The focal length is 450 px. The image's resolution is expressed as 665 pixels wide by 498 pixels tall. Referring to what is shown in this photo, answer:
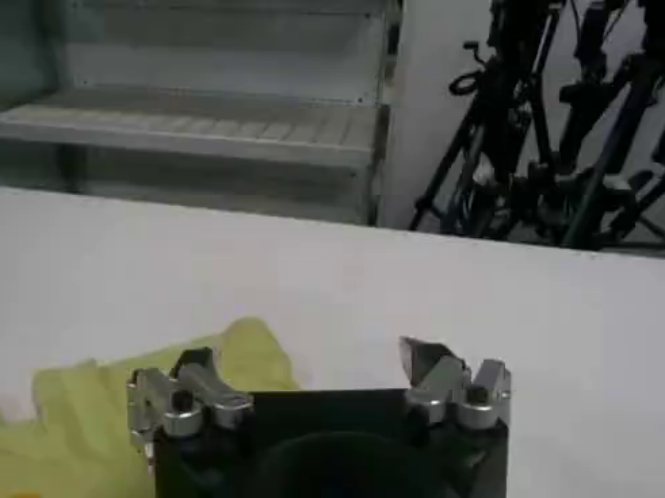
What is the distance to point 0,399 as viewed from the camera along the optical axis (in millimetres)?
236

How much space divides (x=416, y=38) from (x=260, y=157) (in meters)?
0.563

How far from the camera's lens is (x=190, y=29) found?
1.150 metres

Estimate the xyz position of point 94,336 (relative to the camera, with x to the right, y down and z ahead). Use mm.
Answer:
(-158, 58, 286)

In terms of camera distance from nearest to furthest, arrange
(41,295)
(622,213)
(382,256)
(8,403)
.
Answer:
(8,403), (41,295), (382,256), (622,213)

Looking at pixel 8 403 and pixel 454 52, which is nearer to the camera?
pixel 8 403

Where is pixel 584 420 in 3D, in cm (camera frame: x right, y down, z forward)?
(13.9, 9.5, 25.3)

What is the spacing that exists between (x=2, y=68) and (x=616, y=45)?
4.604 ft

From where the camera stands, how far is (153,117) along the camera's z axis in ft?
3.293

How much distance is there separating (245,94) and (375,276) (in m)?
0.986

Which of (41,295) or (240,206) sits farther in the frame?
(240,206)

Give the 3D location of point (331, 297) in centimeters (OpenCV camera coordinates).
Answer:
(-0.2, 3.7, 34.1)

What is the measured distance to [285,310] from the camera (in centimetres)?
32.3

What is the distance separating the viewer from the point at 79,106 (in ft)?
3.486

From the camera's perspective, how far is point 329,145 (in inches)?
33.82

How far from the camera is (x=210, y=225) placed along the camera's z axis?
1.417 feet

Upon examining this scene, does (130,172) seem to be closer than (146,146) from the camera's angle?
No

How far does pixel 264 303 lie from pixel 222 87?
1034 millimetres

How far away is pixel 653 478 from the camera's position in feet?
0.738

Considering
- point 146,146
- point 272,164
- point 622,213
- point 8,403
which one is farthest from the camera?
point 272,164

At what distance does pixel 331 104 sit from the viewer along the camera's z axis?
45.51 inches

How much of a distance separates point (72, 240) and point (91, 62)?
1067mm

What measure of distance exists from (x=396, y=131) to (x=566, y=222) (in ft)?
1.635
